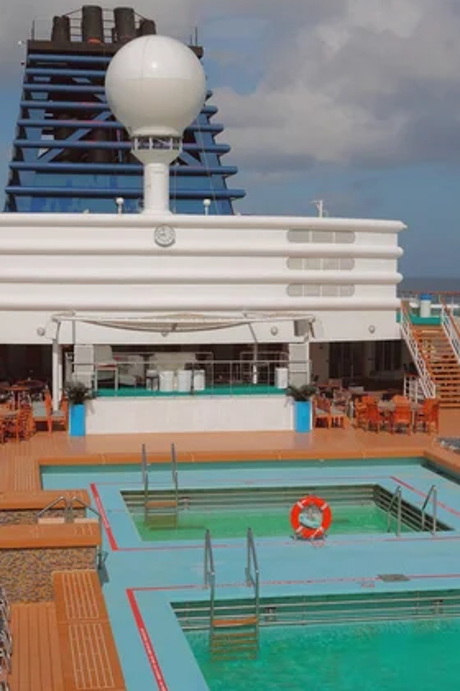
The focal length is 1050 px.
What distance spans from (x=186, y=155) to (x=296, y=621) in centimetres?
2252

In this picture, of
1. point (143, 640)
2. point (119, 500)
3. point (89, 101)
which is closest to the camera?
point (143, 640)

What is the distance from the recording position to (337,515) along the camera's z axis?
15360 millimetres

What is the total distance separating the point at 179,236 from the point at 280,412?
4.42m

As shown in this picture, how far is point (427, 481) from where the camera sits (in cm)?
1668

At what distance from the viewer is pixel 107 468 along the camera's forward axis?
56.8 feet

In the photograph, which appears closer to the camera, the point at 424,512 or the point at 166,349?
the point at 424,512

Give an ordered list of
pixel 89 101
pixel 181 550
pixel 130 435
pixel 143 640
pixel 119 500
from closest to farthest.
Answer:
1. pixel 143 640
2. pixel 181 550
3. pixel 119 500
4. pixel 130 435
5. pixel 89 101

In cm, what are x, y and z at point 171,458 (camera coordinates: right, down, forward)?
(-96, 184, 1727)

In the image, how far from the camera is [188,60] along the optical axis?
22.7 metres

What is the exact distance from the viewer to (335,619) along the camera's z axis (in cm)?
1062

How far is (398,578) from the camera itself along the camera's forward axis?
1129cm

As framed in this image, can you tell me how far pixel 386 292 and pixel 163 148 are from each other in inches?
237

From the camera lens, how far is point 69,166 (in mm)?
30277

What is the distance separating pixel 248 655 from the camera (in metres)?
9.66

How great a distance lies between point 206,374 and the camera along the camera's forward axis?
21449 mm

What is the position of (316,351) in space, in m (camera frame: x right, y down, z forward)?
(2.27, 0.15, 27.85)

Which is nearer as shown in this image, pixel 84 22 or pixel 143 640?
pixel 143 640

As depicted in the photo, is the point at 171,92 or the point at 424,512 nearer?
the point at 424,512

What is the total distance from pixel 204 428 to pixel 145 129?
22.5ft

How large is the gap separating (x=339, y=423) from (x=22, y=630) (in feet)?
41.2

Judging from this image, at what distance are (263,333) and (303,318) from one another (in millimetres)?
899

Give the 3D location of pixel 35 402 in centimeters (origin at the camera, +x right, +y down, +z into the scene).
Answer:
(-403, 117, 2174)
